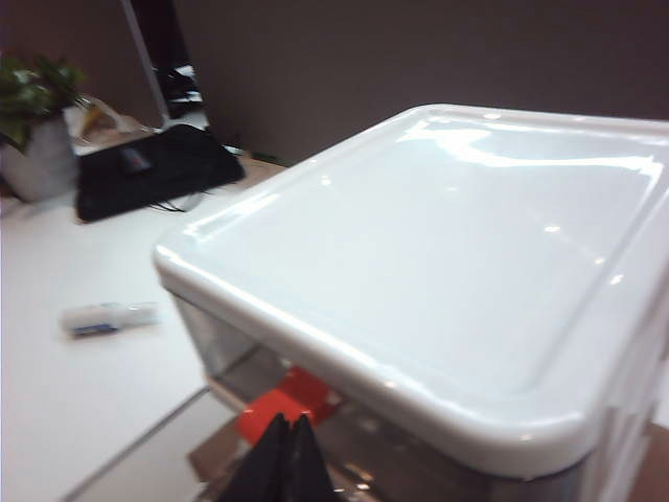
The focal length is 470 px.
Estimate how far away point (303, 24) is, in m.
0.679
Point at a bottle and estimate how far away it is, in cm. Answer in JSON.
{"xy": [102, 318], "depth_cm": 52.5}
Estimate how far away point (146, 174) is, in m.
0.884
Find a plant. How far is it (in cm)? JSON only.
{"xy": [36, 93], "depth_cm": 80.7}
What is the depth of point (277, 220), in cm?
15.5
